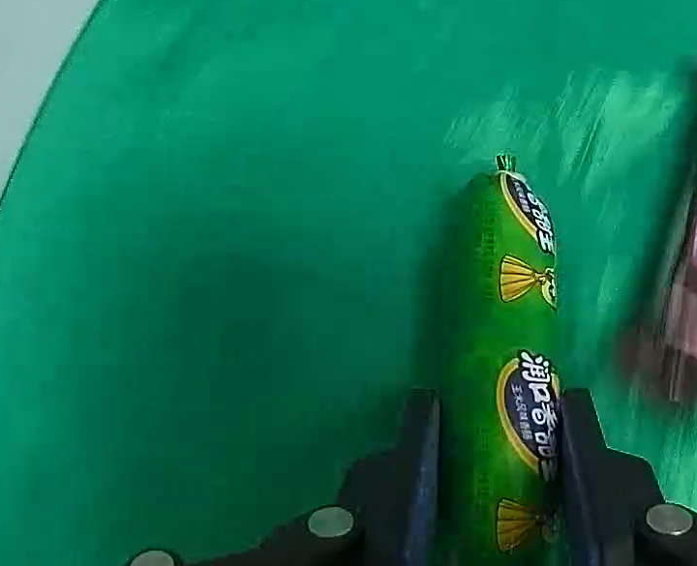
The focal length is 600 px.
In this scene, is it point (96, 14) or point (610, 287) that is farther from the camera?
point (96, 14)

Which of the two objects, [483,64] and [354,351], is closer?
[354,351]

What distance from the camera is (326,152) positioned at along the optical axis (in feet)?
0.531

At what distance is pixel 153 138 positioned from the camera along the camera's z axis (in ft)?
0.561

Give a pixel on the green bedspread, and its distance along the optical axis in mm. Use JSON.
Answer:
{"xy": [296, 75], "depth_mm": 173}

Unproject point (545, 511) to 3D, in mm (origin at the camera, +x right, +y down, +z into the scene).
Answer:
(35, 43, 101)

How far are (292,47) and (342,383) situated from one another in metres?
0.105

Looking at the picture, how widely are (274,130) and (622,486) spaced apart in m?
0.130

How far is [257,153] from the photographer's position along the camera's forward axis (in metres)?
0.164

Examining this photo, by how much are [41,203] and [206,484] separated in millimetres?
100

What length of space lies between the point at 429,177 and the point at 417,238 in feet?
0.059

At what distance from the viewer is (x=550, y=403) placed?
10.7cm

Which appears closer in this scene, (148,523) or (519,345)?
(519,345)

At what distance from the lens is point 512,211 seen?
0.125 metres

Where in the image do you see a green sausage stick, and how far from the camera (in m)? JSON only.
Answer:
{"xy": [511, 366], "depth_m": 0.108}

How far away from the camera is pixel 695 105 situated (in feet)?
0.507

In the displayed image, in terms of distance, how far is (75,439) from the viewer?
14.2 cm

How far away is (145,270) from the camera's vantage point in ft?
0.511

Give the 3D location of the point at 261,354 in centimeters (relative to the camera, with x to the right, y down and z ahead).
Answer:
(-2.1, 1.7, 14.4)
